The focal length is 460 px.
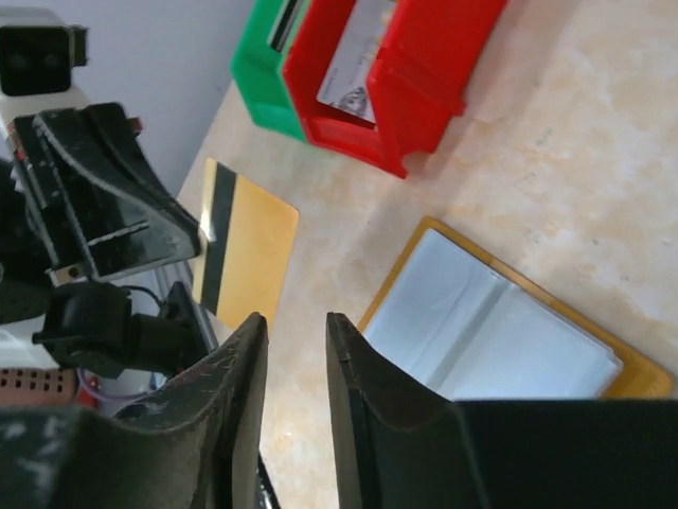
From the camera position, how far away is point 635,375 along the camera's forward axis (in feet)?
0.64

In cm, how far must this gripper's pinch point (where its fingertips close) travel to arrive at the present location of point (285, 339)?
25.1

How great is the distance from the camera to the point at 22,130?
0.24m

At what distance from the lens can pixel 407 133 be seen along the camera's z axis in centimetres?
29.3

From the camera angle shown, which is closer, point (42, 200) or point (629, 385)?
point (629, 385)

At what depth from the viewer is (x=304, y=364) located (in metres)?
0.36

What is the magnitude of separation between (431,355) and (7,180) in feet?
0.97

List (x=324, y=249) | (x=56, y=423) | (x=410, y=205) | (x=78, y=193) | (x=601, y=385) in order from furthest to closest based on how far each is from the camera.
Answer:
(x=324, y=249) > (x=410, y=205) > (x=78, y=193) > (x=601, y=385) > (x=56, y=423)

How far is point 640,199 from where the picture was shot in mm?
214

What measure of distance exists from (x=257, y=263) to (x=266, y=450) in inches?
9.17

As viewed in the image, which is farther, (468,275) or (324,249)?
(324,249)

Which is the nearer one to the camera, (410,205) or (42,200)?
(42,200)

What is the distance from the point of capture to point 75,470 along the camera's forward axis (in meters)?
0.03

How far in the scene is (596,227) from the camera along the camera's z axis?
0.23 m

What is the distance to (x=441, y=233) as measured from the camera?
283mm

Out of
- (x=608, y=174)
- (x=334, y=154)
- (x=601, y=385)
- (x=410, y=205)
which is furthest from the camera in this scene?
(x=334, y=154)

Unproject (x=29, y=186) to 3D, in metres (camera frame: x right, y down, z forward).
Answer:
(-0.176, -0.039, 0.248)

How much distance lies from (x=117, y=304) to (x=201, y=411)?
0.43 meters

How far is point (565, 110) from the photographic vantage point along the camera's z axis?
0.25 meters

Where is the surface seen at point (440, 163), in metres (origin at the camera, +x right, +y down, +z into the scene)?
(0.067, -0.061, 0.312)

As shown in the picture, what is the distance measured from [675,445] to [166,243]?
22.9 cm

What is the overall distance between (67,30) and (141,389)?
1.511 ft

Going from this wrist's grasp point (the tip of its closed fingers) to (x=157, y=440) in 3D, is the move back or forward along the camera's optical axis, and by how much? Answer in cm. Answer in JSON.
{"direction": "back", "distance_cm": 10.7}

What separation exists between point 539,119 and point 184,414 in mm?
258

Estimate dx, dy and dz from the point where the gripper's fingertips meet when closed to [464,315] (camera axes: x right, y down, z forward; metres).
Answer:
(0.082, 0.012, 0.107)

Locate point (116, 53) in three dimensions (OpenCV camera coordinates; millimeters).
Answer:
(-305, -275, 606)

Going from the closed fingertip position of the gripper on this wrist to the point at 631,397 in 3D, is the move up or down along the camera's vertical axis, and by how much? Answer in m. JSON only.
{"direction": "down", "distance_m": 0.039}
